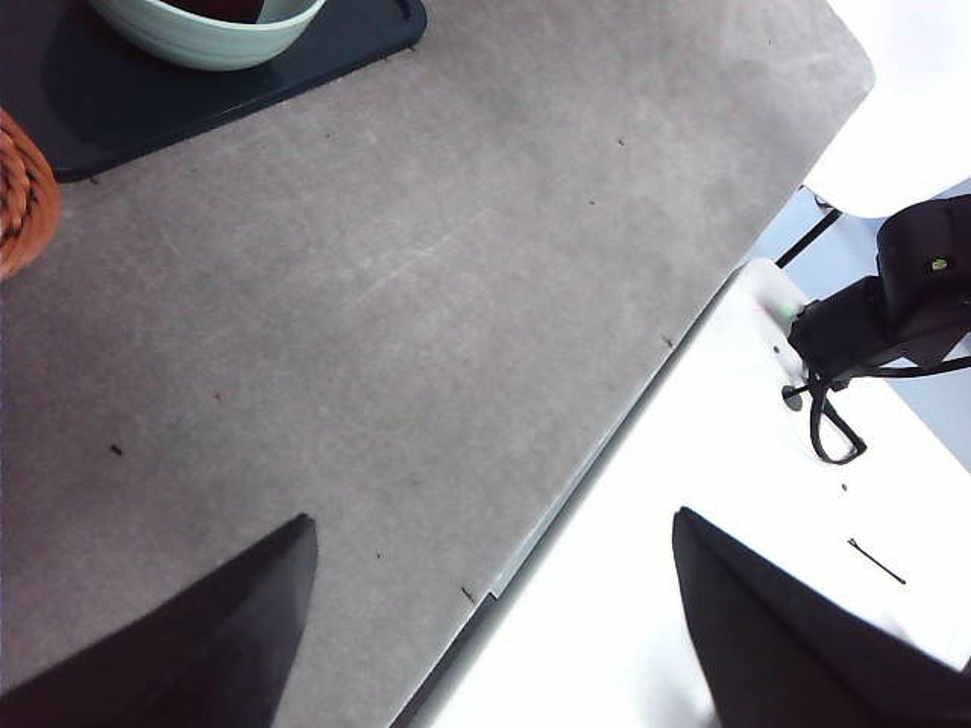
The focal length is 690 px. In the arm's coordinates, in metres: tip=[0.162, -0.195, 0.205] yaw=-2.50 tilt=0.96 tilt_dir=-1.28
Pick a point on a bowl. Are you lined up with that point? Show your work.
Bowl: at (181, 38)
Going straight down, the gripper lands at: (289, 656)
Gap right in the picture ≈ -0.094 m
Gap up in the picture ≈ 0.237 m
Picture right, in the arm's axes = (cos(yaw), sin(yaw)) = (cos(-2.50), sin(-2.50)) = (-0.801, -0.598)
Picture up, in the arm's axes = (-sin(yaw), cos(yaw)) = (0.598, -0.801)
Move = gap right × picture right + gap up × picture up = -0.094 × (-0.801, -0.598) + 0.237 × (0.598, -0.801) = (0.217, -0.134) m
Target = tip + move = (0.162, -0.195) + (0.217, -0.134) = (0.379, -0.329) m
Distance to move = √(0.217² + (-0.134)²) = 0.255 m
Lined up (within 0.02 m)? 0.255 ≥ 0.02, so no
